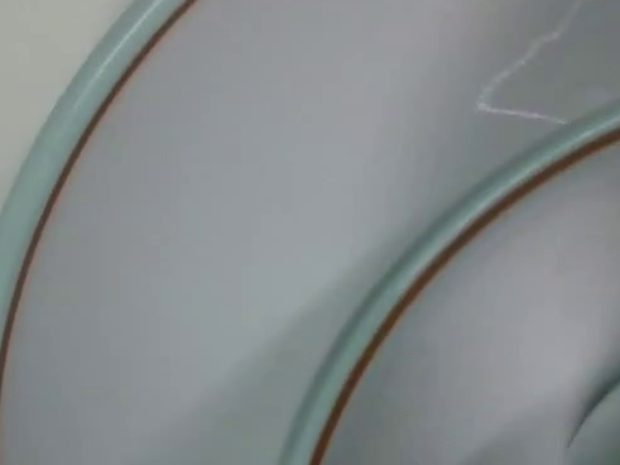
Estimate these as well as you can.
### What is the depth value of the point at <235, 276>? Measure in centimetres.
15.2 cm from the camera.

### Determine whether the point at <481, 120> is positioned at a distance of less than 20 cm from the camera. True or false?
true

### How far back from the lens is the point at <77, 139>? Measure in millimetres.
Around 151 mm.

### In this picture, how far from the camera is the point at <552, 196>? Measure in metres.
About 0.163 m.

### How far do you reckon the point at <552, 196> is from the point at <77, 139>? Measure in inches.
2.6 in or so.

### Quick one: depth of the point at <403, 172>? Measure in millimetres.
Around 159 mm.

